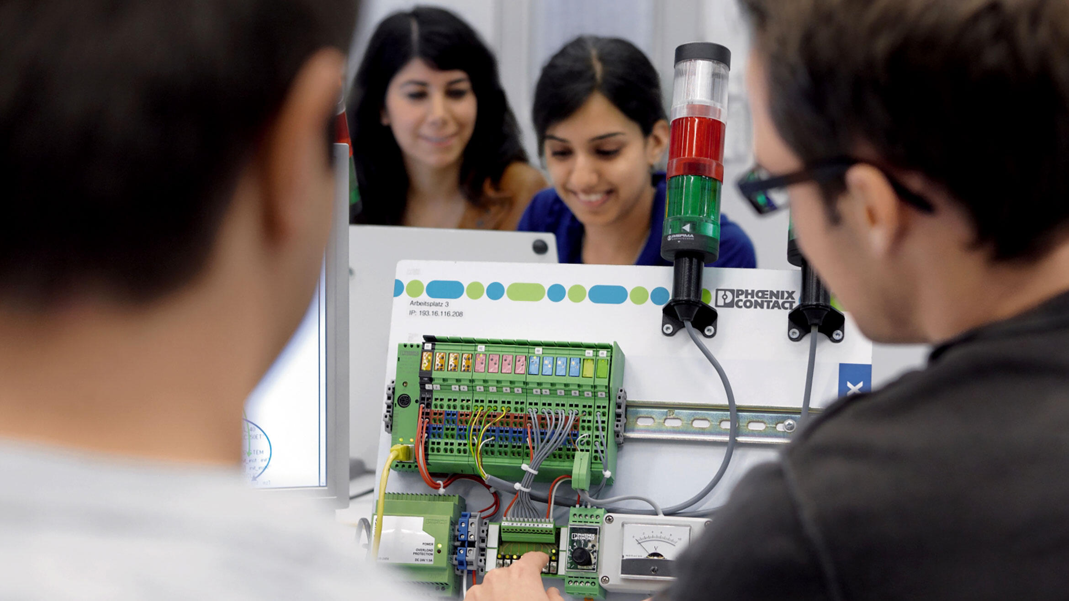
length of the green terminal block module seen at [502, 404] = 21.8 cm.
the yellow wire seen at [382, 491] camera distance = 118.4 cm.
